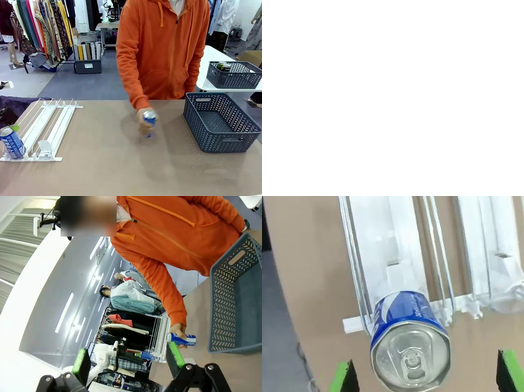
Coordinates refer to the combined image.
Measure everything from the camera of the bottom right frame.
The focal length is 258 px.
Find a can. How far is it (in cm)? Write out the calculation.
Pixel: (409, 346)
Endpoints: (371, 342), (449, 342)
Size in the image = 449 − 371 = 78 px
Actual size ≈ 4.8 cm
Distance = focal length × actual size ÷ size in the image = 258 × 4.8 ÷ 78 = 15.9 cm
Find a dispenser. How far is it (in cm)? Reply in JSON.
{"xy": [394, 213], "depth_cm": 26.4}
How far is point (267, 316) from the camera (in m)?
1.17
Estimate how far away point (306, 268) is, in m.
0.27
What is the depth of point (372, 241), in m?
0.27
